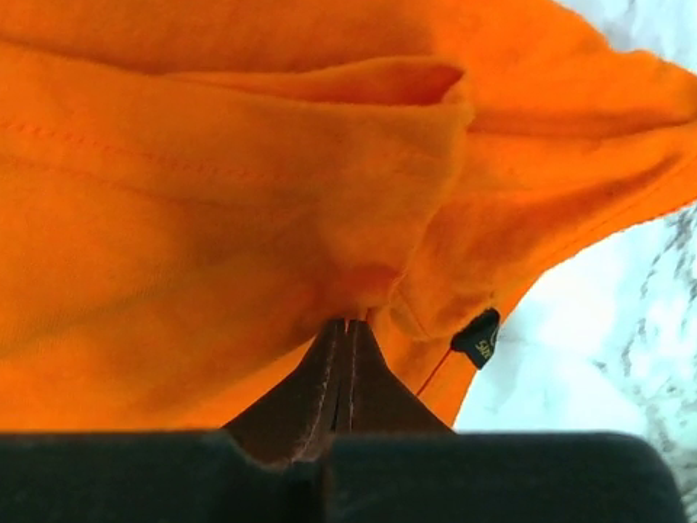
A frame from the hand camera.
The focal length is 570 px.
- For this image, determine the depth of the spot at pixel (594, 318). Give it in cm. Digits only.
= 19.5
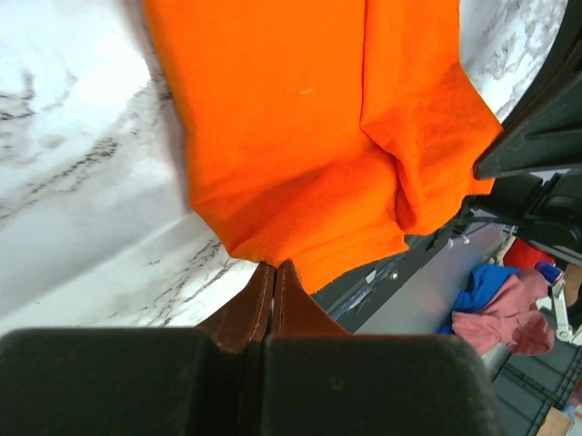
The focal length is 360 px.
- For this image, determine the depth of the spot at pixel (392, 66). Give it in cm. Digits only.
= 20.8
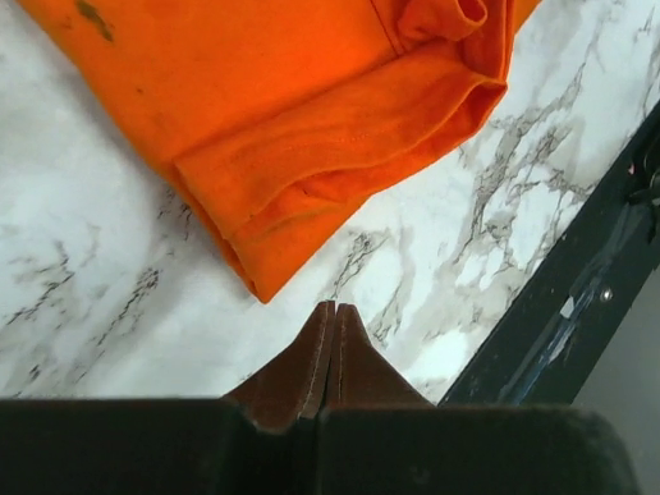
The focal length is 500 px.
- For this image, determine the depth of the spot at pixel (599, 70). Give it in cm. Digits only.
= 31.7
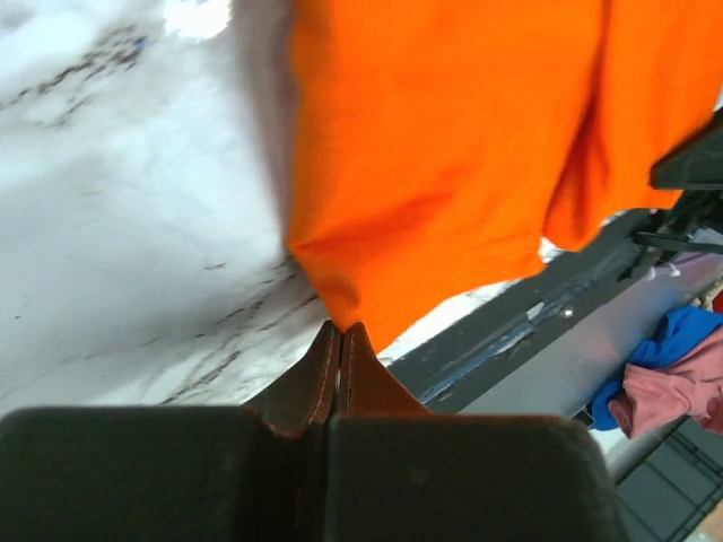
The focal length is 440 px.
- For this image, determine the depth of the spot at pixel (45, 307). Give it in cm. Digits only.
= 10.4
